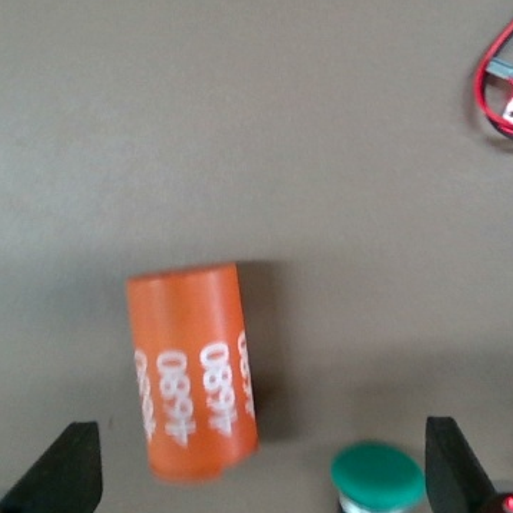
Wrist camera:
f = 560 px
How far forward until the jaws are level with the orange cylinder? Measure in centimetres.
4.8 cm
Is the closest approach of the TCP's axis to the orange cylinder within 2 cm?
no
